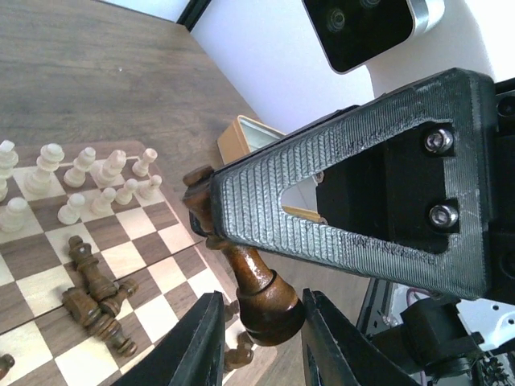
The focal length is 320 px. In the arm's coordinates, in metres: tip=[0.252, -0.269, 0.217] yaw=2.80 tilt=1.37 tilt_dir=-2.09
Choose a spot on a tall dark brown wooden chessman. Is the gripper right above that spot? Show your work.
Tall dark brown wooden chessman: at (270, 305)
Where the gripper would land: (262, 310)
Offset right in the picture ≈ -0.006 m, after correcting for the viewing angle (in raw pixels, the point is right of the landing spot)
Offset up in the picture ≈ -0.005 m
Picture right, in the arm's axes = (cos(yaw), sin(yaw)) = (cos(2.80), sin(2.80)) = (-0.942, 0.335)
Picture up, in the arm's axes = (-sin(yaw), cos(yaw)) = (-0.335, -0.942)
Move = offset right · picture right + offset up · picture up = -0.006 · (-0.942, 0.335) + (-0.005) · (-0.335, -0.942) = (0.007, 0.003) m
Goal = tip + move = (0.252, -0.269) + (0.007, 0.003) = (0.259, -0.266) m
Length of the move = √(0.007² + 0.003²) = 0.008 m
Lined up (within 0.02 m)? 0.008 < 0.02, so yes
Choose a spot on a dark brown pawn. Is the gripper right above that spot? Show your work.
Dark brown pawn: at (100, 287)
Where the gripper would land: (262, 310)
Offset right in the picture ≈ -0.019 m
Offset up in the picture ≈ 0.082 m
Picture right, in the arm's axes = (cos(yaw), sin(yaw)) = (cos(2.80), sin(2.80)) = (-0.942, 0.335)
Picture up, in the arm's axes = (-sin(yaw), cos(yaw)) = (-0.335, -0.942)
Move = offset right · picture right + offset up · picture up = -0.019 · (-0.942, 0.335) + 0.082 · (-0.335, -0.942) = (-0.010, -0.084) m
Goal = tip + move = (0.252, -0.269) + (-0.010, -0.084) = (0.242, -0.353) m
Length of the move = √((-0.010)² + (-0.084)²) = 0.085 m
Lined up (within 0.02 m)? 0.085 ≥ 0.02, so no
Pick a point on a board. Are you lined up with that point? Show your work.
Board: at (143, 241)
Where the gripper would land: (262, 310)
Offset right in the picture ≈ 0.002 m
Offset up in the picture ≈ 0.149 m
Picture right, in the arm's axes = (cos(yaw), sin(yaw)) = (cos(2.80), sin(2.80)) = (-0.942, 0.335)
Picture up, in the arm's axes = (-sin(yaw), cos(yaw)) = (-0.335, -0.942)
Move = offset right · picture right + offset up · picture up = 0.002 · (-0.942, 0.335) + 0.149 · (-0.335, -0.942) = (-0.052, -0.140) m
Goal = tip + move = (0.252, -0.269) + (-0.052, -0.140) = (0.200, -0.409) m
Length of the move = √((-0.052)² + (-0.140)²) = 0.149 m
Lined up (within 0.02 m)? 0.149 ≥ 0.02, so no
